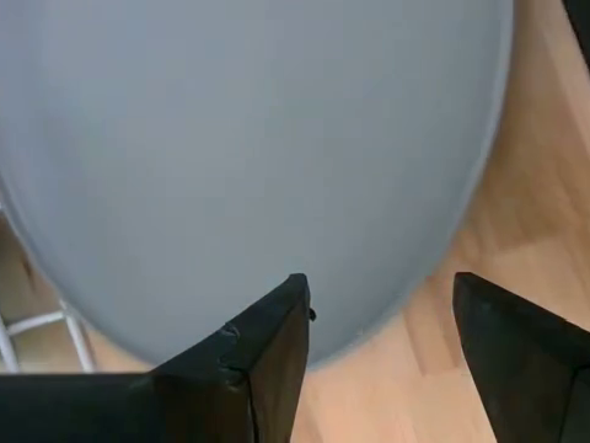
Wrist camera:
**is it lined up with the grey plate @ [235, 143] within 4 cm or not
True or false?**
False

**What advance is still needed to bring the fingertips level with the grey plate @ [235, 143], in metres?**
0.068 m

